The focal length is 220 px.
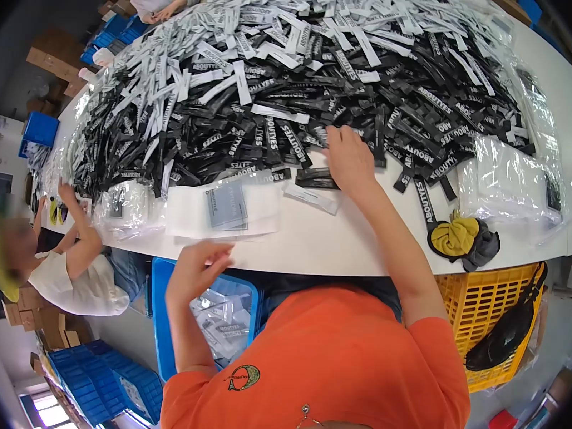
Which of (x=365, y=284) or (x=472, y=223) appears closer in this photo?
(x=472, y=223)

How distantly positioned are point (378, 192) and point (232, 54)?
0.458 meters

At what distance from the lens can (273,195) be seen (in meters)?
0.460

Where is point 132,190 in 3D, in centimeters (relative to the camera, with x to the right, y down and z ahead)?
(-40.6, -6.3, 47.8)

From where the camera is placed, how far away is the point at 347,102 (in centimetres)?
39.9

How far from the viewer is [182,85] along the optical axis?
1.427 ft

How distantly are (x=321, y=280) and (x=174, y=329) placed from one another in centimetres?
36.3

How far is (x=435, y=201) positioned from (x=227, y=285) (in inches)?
26.54

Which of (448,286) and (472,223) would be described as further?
(448,286)

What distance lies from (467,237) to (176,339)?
0.595m

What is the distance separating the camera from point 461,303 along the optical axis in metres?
0.398

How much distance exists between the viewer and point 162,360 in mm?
655

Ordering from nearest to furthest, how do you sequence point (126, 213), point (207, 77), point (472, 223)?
point (472, 223)
point (207, 77)
point (126, 213)

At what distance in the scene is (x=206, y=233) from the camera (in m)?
0.492

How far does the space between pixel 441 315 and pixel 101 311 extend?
1117mm

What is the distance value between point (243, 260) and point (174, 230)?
0.194m

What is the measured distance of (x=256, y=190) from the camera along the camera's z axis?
46.4 centimetres

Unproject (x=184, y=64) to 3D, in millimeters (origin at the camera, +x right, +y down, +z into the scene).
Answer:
(-270, -406, 442)

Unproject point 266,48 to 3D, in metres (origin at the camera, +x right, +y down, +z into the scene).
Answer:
(-0.043, -0.384, 0.401)

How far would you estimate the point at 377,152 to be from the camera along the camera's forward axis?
15.58 inches

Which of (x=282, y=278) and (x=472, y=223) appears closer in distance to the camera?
(x=472, y=223)

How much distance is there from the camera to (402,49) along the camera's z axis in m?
0.310

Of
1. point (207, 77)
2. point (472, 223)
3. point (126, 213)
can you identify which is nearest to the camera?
point (472, 223)
